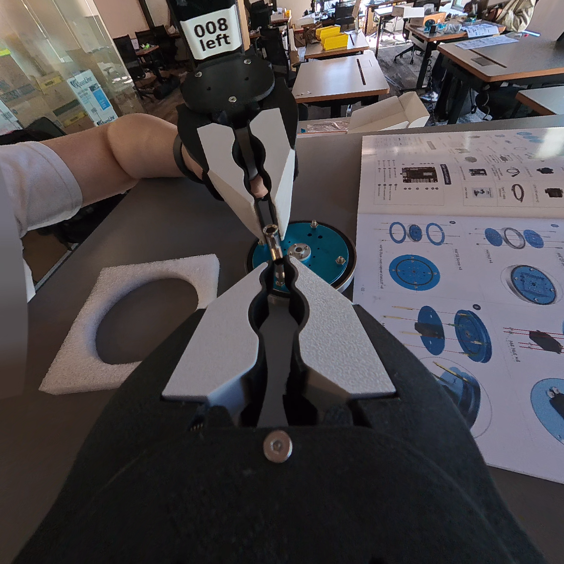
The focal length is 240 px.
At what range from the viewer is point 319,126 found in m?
1.606

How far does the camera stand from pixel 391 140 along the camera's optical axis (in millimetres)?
355

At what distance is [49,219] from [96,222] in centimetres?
144.5

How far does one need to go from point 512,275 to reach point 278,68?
4403mm

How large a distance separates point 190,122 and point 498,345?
10.57 inches

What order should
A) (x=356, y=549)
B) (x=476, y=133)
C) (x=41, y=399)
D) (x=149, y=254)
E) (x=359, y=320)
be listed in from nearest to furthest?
(x=356, y=549)
(x=359, y=320)
(x=41, y=399)
(x=149, y=254)
(x=476, y=133)

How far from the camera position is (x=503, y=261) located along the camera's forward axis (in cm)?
19.9

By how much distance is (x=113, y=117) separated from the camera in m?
2.747

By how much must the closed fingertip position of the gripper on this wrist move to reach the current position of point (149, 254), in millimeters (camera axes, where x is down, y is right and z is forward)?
(-17, -146, 110)

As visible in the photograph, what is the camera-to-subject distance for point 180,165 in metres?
0.299

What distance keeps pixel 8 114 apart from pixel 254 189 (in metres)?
2.868

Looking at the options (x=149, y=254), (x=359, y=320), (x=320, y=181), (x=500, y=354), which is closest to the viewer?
(x=359, y=320)

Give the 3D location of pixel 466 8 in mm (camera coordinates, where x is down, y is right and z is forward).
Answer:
(-3457, 2327, 2987)

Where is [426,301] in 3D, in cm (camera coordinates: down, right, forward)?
(1.6, 11.3, 18.6)

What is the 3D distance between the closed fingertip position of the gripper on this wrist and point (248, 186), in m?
0.057

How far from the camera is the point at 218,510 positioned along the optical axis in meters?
0.042

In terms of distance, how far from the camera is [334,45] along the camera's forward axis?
2.868 metres

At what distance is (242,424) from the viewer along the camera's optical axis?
0.490 feet

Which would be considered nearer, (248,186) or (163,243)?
(248,186)

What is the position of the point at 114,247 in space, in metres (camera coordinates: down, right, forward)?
(-0.041, -0.199, 0.281)

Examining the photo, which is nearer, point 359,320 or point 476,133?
point 359,320

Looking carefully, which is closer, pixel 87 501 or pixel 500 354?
pixel 87 501

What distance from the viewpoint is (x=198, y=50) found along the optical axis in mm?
180

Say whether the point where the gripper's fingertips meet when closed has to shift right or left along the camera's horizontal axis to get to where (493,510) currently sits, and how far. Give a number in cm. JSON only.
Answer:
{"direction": "right", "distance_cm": 4.2}

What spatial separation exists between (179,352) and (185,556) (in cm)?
4.7

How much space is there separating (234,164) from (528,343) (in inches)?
9.09

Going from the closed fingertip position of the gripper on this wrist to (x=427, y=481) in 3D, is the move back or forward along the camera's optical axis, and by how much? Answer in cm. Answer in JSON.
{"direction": "back", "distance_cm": 10.8}
